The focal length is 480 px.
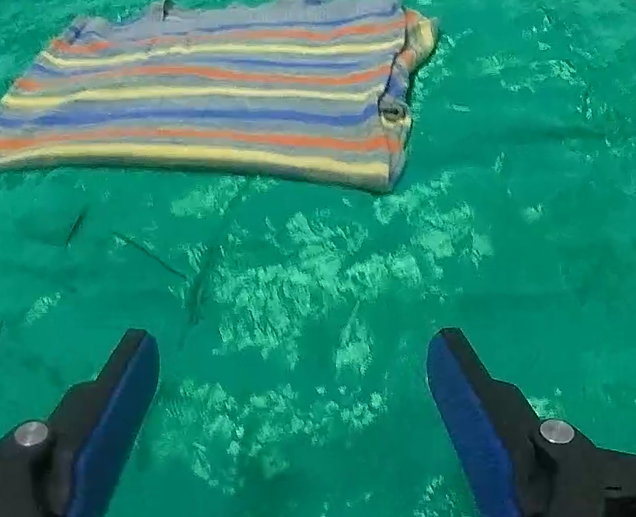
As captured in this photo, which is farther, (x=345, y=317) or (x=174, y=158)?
(x=174, y=158)

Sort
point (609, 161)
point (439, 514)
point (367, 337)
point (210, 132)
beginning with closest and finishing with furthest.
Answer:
point (439, 514), point (367, 337), point (609, 161), point (210, 132)

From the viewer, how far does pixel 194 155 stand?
0.976ft

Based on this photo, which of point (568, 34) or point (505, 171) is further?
point (568, 34)

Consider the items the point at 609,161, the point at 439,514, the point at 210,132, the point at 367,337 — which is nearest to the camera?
the point at 439,514

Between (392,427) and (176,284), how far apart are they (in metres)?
0.127

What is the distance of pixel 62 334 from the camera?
0.217 meters

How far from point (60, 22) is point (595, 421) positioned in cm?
73.5

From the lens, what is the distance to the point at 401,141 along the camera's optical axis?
29.7 cm

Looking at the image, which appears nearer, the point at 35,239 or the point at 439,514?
the point at 439,514

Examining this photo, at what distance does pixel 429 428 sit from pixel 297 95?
0.830 ft

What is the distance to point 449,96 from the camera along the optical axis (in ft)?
1.079

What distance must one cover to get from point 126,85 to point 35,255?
19.1 cm

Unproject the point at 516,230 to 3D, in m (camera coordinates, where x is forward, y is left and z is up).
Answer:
(0.239, -0.106, 0.013)

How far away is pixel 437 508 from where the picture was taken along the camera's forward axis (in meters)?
0.158

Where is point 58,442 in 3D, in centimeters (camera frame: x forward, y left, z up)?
(6.8, 4.3, -3.2)

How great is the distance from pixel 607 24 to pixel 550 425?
0.466 meters

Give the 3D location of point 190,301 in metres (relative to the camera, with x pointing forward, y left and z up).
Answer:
(0.228, 0.062, -0.022)

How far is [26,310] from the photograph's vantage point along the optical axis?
8.92 inches

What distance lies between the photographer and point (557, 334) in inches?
7.80

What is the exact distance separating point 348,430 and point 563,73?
317mm

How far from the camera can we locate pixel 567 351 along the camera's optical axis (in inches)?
7.56

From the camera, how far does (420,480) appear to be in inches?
6.55
